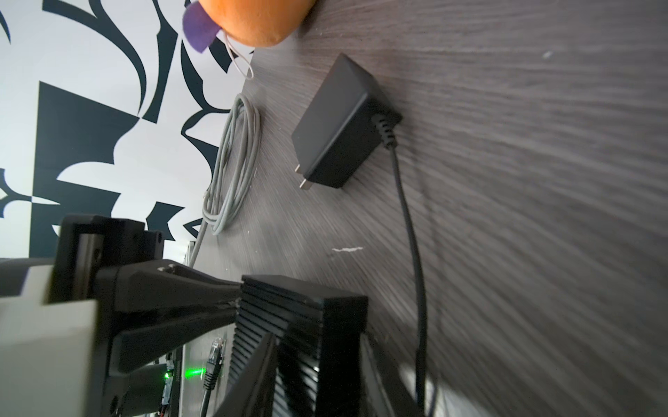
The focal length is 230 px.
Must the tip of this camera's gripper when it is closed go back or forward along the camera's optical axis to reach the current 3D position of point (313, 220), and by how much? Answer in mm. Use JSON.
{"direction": "forward", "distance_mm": 57}

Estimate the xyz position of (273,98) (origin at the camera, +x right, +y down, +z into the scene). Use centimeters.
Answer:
(-5.4, -12.3, 27.3)

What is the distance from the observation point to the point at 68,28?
0.375 metres

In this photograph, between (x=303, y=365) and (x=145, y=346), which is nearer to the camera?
(x=303, y=365)

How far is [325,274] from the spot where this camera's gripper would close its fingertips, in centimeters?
4.0

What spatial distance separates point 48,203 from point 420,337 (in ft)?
2.312

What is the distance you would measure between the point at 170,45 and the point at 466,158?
552 millimetres

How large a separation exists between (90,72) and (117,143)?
0.119 m

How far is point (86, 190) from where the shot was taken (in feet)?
1.600

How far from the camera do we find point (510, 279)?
2.53 inches

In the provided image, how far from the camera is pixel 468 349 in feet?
0.226

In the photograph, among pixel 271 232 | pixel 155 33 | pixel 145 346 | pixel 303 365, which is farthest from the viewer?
pixel 155 33

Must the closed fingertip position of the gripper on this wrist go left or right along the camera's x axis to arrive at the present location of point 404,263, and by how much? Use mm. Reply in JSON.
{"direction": "right", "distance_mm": 34}

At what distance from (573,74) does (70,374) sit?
152 mm

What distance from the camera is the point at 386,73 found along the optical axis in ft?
0.402

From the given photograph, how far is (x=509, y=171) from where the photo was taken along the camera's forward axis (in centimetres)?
6.9

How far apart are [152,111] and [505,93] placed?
57.9 centimetres

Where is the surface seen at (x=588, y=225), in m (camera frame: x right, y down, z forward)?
(0.063, 0.003, 0.055)

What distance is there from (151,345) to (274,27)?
239 mm

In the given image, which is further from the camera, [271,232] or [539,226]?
[271,232]

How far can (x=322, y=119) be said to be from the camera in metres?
0.114

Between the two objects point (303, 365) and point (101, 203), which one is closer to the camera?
point (303, 365)

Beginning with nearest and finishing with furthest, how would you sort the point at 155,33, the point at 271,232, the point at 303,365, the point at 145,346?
the point at 303,365
the point at 145,346
the point at 271,232
the point at 155,33

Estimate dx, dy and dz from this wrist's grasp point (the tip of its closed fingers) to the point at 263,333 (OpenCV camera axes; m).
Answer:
(-0.024, 0.001, 0.011)

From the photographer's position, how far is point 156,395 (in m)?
0.365

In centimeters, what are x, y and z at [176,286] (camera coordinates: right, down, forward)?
(-8.1, 4.0, 13.3)

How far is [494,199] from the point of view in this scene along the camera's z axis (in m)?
0.071
